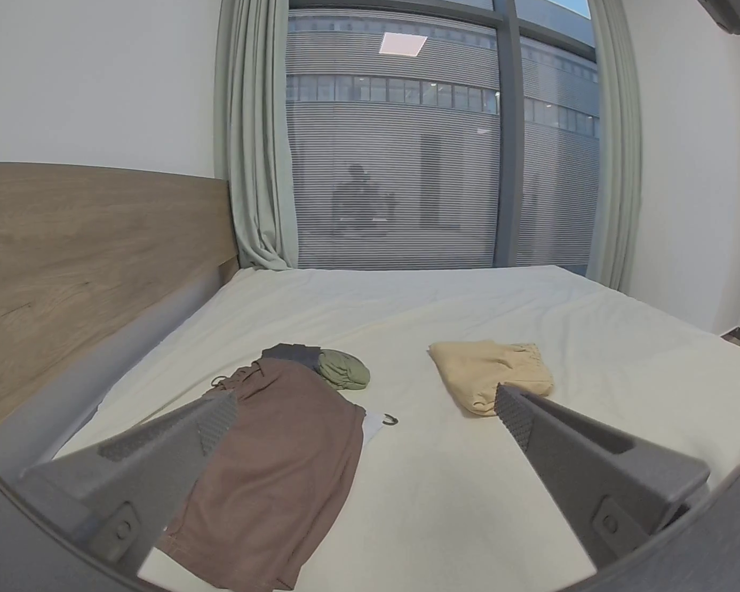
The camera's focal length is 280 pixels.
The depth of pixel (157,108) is 63.5 cm.
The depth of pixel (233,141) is 109.8 cm.
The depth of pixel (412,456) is 43.7 cm.
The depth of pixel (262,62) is 99.5 cm.
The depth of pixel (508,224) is 158.4 cm.
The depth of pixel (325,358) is 62.4 cm.
